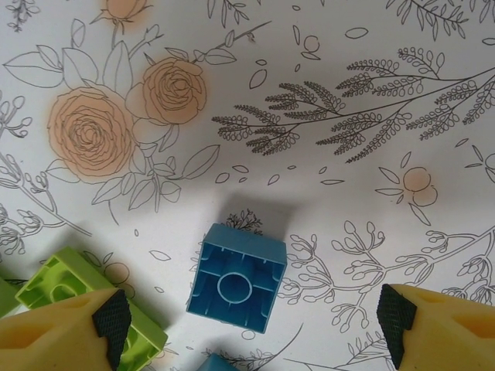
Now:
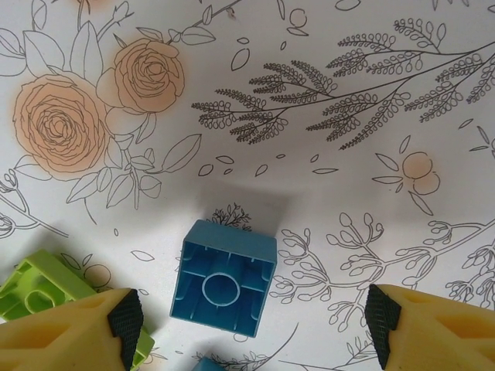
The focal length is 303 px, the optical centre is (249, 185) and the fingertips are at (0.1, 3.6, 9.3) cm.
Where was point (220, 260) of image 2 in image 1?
[234, 260]
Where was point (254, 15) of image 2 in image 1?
[271, 40]
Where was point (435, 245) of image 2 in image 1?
[432, 253]
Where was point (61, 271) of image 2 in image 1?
[84, 267]
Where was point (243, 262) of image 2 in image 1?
[254, 263]
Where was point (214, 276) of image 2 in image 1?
[229, 275]
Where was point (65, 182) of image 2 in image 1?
[91, 185]
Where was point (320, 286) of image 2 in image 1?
[324, 288]
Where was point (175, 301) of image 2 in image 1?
[192, 298]
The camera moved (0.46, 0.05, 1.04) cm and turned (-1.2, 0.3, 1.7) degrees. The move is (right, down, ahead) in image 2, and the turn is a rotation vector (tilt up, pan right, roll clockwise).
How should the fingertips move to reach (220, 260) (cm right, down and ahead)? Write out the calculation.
Match in image 1: (234, 260)
Lens distortion: small
Corrected for the turn = (234, 260) rotated by (1.2, -0.3, -1.7) degrees = (235, 254)
Shift in x = 235 - 220 = 15 px
Pixels from centre = 235 - 249 = -14 px
Depth = (focal length · move right - pixels from centre · move ahead) / shift = (303 · 0.46 - (-14) · 1.04) / 15 = (139.38 - (-14.56)) / 15 = 153.94 / 15 = 10.3 cm
Right of the camera = (x - centre x) · depth / focal length = (220 - 249) · 10.3 / 303 = -1.0 cm
Down from the camera = (y - centre y) · depth / focal length = (260 - 185) · 10.3 / 303 = 2.5 cm
From the fingertips = (right, down, depth) - fingertips = (-1.0, 2.5, 10.3) - (0.1, 3.6, 9.3) = (-1.1, -1.1, 1.0) cm
Between the fingers? maybe
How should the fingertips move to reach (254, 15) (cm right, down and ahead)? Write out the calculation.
Match in image 1: (271, 40)
Lens distortion: small
Corrected for the turn = (271, 40) rotated by (1.2, -0.3, -1.7) degrees = (265, 32)
Shift in y = 32 - 15 = 17 px
Pixels from centre = 32 - 185 = -153 px
Depth = (focal length · move down - pixels from centre · move ahead) / shift = (303 · 0.05 - (-153) · 1.04) / 17 = (15.15 - (-159.12)) / 17 = 174.27 / 17 = 10.3 cm
Right of the camera = (x - centre x) · depth / focal length = (254 - 249) · 10.3 / 303 = 0.2 cm
Down from the camera = (y - centre y) · depth / focal length = (15 - 185) · 10.3 / 303 = -5.8 cm
From the fingertips = (right, down, depth) - fingertips = (0.2, -5.8, 10.3) - (0.1, 3.6, 9.3) = (0.1, -9.4, 1.0) cm
Between the fingers? no
